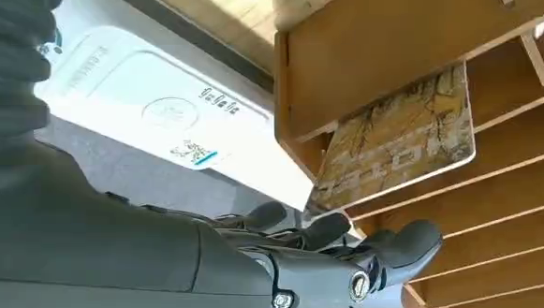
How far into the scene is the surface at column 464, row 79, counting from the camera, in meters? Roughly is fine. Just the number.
0.12

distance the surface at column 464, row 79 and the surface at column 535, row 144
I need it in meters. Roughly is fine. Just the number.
0.05

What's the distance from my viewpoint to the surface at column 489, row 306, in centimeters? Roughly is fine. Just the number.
22

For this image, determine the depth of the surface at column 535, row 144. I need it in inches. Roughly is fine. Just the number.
6

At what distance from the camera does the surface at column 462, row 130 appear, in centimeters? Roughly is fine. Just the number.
10

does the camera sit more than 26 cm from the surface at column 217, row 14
no

